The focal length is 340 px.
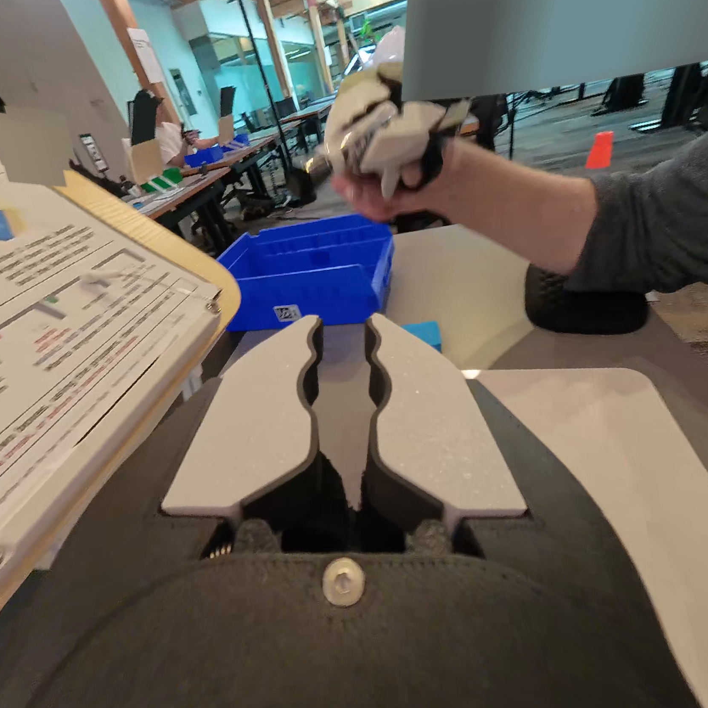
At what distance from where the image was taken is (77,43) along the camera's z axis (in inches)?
171.67

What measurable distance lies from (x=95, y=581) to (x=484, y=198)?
1.311ft

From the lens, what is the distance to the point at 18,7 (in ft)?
13.704

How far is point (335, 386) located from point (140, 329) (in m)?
0.236

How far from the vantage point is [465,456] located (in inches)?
2.89

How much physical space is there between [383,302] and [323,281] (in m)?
0.122

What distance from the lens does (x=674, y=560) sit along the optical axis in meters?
0.235

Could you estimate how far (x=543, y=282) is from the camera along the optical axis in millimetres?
474

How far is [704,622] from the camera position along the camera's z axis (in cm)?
21.2

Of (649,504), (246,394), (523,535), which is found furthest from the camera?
(649,504)

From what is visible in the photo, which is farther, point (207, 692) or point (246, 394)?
point (246, 394)

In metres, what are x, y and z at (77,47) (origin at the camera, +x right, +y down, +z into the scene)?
(-3.719, -4.127, 4.381)

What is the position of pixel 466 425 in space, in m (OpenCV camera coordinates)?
(0.026, 0.016, 0.080)

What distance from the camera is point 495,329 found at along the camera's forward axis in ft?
1.472

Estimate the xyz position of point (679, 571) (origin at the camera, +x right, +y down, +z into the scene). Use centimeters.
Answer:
(21.0, 14.0, 23.1)

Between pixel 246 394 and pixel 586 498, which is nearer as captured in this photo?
pixel 586 498

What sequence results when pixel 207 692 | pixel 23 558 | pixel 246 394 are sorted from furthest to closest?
pixel 23 558, pixel 246 394, pixel 207 692

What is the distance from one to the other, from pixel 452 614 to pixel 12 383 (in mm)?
255

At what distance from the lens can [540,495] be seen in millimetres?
67

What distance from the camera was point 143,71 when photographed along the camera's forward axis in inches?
133.58

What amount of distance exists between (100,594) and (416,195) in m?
0.348

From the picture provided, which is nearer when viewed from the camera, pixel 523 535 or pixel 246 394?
pixel 523 535

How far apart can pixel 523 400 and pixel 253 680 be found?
0.365 m
